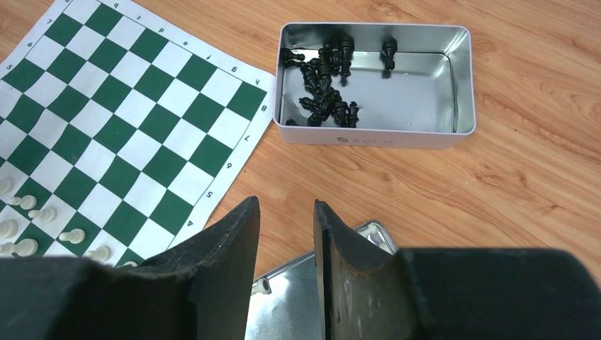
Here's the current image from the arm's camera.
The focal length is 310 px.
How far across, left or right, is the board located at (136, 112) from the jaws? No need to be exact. 18 cm to the left
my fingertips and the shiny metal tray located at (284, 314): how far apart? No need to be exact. 20 cm
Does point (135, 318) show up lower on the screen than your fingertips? yes
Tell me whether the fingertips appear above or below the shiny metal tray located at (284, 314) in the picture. above
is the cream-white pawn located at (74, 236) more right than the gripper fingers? no
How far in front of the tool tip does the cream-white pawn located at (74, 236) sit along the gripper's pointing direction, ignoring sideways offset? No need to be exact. 7 cm
